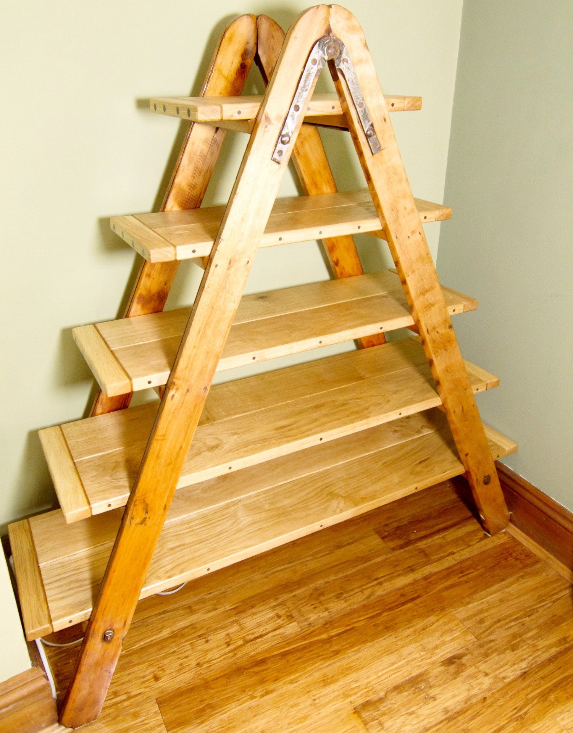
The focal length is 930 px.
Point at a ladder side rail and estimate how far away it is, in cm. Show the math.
Location: (189, 380)
Edges: (76, 724), (322, 5)
Size in the image = √((322 − 76)² + (724 − 5)²) = 760 px
Physical size ≈ 154.5 cm
Depth = focal length × physical size ÷ size in the image = 930 × 154.5 ÷ 760 = 189.1 cm
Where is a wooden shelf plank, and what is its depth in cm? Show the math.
Location: (252, 511)
Edges: (43, 580), (497, 434)
Size in the image = √((497 − 43)² + (580 − 434)²) = 477 px
Physical size ≈ 114.5 cm
Depth = focal length × physical size ÷ size in the image = 930 × 114.5 ÷ 477 = 223.2 cm
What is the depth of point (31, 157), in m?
2.03
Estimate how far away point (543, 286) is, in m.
2.35
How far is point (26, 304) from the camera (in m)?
2.15
